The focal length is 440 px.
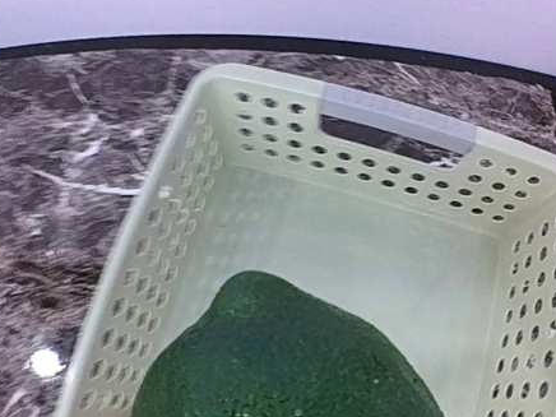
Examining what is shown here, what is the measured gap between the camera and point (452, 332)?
23.9cm

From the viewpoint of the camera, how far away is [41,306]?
25.2 cm

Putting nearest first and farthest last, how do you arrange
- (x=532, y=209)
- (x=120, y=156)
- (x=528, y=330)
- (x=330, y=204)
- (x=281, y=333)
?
(x=281, y=333), (x=528, y=330), (x=532, y=209), (x=330, y=204), (x=120, y=156)

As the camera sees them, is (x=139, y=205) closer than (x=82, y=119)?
Yes

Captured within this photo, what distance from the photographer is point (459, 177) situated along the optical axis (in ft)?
0.745

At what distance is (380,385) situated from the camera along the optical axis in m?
0.065

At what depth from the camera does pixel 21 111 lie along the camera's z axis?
318mm

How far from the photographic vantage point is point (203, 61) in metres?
0.329

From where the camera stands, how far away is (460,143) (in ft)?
0.669

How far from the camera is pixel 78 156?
0.974ft

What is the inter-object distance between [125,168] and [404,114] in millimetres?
189

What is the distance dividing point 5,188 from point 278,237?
0.212 m

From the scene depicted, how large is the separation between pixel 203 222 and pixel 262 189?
43 millimetres

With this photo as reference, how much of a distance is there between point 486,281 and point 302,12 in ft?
0.823

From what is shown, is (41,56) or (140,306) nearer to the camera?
(140,306)

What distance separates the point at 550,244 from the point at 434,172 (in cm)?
7.6

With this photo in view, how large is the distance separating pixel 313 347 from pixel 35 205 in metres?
0.281

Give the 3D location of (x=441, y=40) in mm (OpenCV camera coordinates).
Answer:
(140, -148, 343)

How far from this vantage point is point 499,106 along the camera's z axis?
12.27 inches

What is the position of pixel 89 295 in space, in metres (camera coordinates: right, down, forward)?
(-0.119, 0.053, 0.256)

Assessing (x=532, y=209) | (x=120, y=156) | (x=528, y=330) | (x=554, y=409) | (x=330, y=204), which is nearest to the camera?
(x=554, y=409)

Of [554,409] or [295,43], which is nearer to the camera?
[554,409]

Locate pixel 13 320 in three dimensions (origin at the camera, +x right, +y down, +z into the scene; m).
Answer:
(-0.177, 0.072, 0.248)
